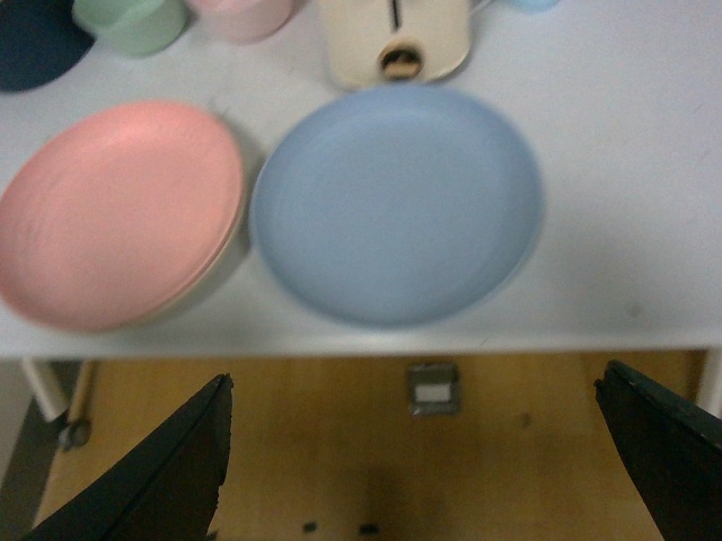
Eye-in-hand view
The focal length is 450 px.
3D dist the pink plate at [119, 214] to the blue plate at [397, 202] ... 25.3 centimeters
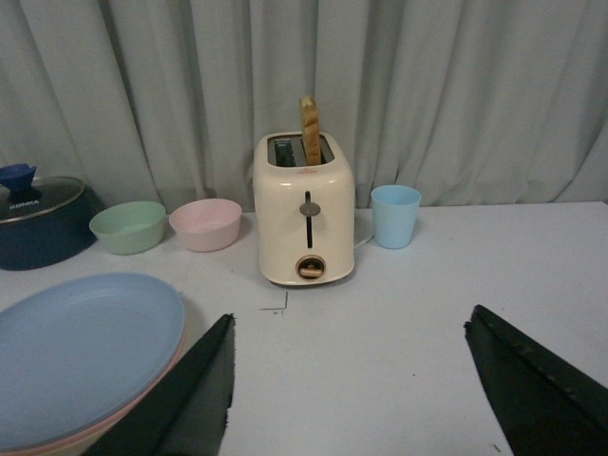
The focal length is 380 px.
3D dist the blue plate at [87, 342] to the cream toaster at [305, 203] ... 30.1 centimeters
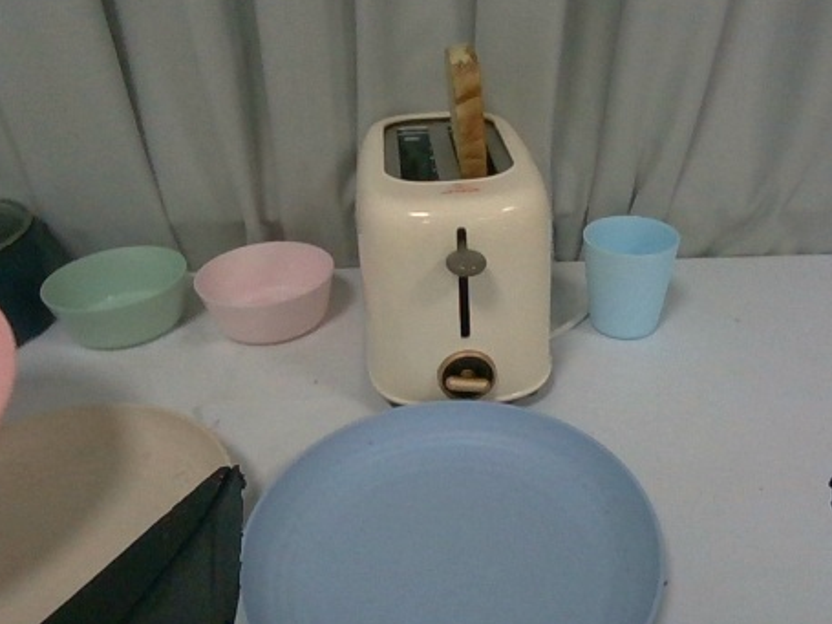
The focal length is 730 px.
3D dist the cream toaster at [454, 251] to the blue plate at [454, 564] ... 18.6 centimeters
